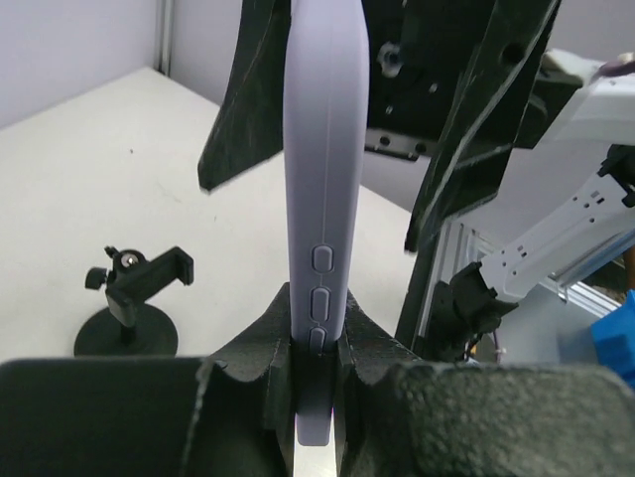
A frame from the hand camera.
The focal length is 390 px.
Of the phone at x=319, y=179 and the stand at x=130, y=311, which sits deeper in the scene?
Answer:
stand
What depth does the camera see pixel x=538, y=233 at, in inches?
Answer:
19.2
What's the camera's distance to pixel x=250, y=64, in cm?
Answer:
17.2
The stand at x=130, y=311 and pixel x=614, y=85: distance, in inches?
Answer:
16.3
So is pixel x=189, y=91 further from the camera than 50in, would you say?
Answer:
No.
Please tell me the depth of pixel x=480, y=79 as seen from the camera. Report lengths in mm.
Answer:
143
